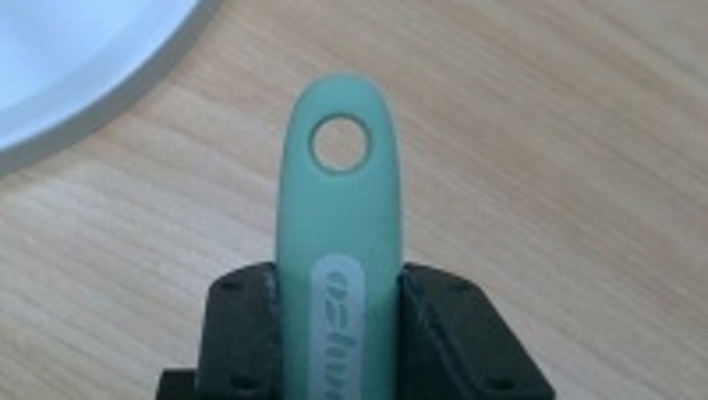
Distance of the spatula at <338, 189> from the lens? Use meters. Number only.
0.094
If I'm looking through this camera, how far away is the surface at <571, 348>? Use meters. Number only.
0.198
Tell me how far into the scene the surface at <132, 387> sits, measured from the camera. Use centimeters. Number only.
18.7
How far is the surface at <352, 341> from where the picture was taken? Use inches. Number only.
3.8
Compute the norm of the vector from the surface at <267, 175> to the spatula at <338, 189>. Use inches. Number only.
4.7
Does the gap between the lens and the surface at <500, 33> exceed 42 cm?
No
